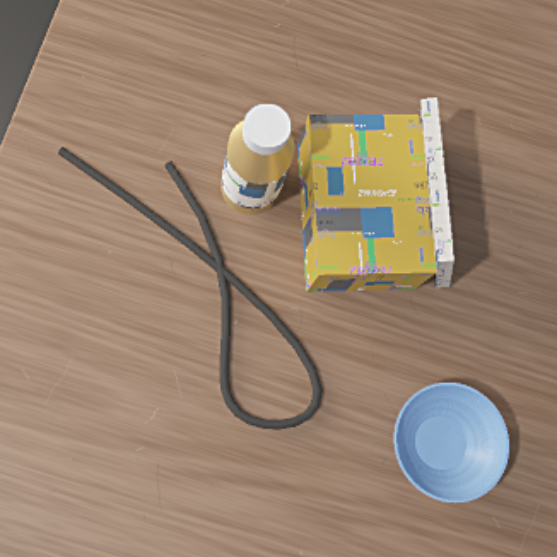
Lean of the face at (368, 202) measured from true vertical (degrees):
90
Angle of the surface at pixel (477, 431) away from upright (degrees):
46
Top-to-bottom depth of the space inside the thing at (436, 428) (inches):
1.0
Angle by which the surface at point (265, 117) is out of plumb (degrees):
90
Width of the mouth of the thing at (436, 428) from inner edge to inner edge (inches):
3.1
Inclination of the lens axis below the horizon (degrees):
75
